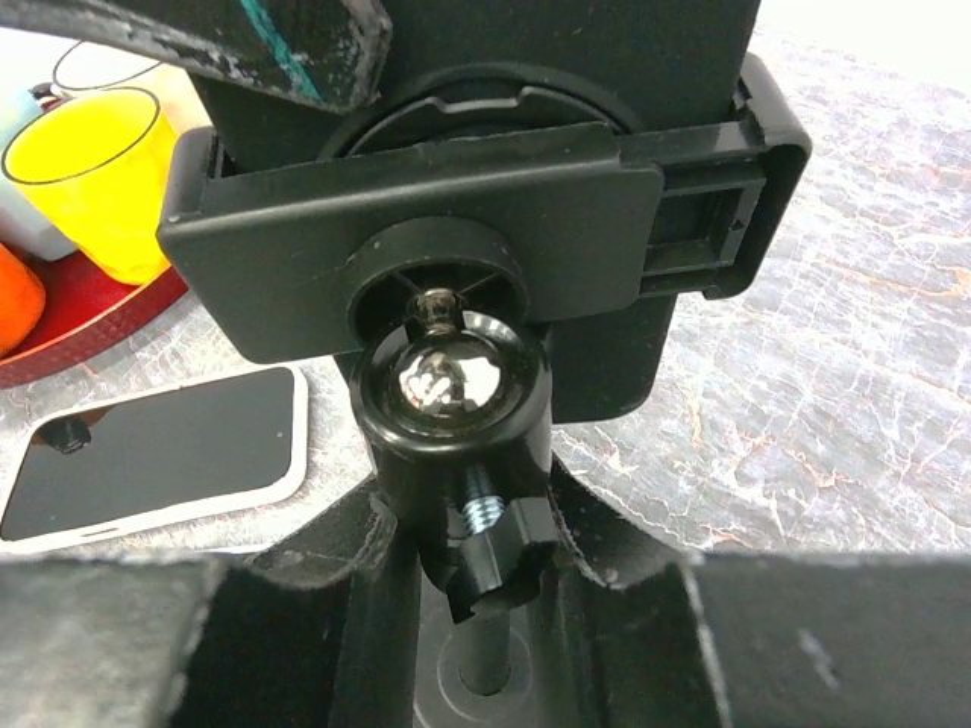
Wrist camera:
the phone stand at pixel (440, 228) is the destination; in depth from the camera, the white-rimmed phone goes closer
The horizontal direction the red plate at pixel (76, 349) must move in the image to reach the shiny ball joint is right.
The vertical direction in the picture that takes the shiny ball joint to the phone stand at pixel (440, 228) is up.
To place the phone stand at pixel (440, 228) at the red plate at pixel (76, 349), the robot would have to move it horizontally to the left in the image.
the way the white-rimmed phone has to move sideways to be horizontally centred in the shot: right.
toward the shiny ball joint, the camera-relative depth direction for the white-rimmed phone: closer
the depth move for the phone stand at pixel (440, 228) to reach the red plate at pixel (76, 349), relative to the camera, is farther
